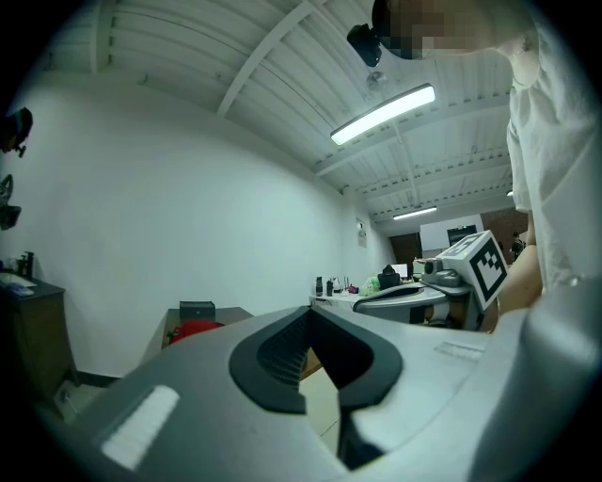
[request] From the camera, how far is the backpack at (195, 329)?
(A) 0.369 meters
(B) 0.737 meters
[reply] A
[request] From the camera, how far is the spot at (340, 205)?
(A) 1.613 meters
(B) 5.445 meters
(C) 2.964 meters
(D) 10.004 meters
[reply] C
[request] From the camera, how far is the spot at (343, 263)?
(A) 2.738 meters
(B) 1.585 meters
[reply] A
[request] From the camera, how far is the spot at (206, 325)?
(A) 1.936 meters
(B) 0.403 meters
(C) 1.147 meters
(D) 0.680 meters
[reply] B
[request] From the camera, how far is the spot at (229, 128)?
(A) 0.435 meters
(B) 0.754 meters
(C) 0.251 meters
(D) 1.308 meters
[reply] D
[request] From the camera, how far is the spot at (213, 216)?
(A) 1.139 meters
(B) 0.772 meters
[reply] A
